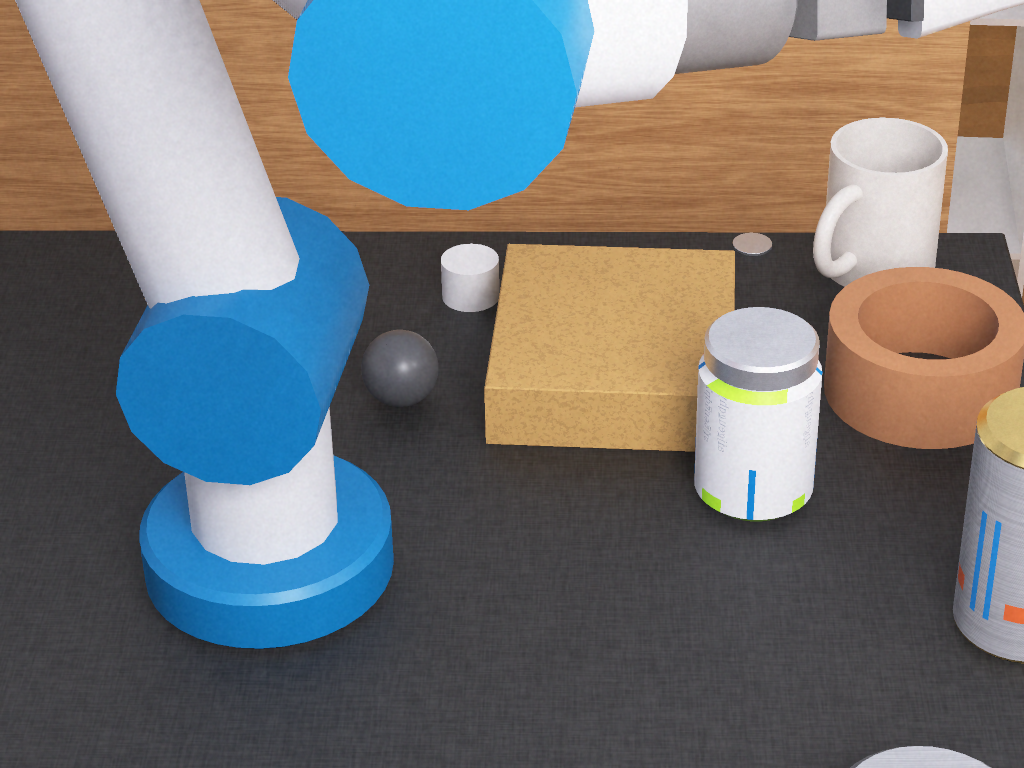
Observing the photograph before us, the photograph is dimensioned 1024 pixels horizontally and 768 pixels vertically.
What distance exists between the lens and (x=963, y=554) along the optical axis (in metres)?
1.080

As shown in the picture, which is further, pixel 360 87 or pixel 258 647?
pixel 258 647

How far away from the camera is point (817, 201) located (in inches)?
66.32

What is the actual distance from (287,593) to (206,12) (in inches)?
25.51

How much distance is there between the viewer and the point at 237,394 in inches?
40.24

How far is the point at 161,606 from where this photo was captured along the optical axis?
1.115 metres

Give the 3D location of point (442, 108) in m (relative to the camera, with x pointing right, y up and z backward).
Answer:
(-0.023, 0.090, -0.744)

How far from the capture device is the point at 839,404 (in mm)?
1245

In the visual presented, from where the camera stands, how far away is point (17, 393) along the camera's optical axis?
1.280m

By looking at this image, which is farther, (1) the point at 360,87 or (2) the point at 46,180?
(2) the point at 46,180

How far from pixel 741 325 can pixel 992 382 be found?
0.508ft

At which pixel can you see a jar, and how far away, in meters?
(757, 414), 1.129 meters

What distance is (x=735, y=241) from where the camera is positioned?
4.572 feet

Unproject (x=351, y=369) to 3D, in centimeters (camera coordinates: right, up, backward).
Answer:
(-9.1, 0.8, -129.3)

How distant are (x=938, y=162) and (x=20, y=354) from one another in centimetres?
54.0

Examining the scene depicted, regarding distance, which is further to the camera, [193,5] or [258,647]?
[258,647]

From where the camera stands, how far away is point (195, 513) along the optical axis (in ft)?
3.628

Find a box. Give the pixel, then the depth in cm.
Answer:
(602, 345), 124.1 cm

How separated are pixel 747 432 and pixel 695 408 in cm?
7.5
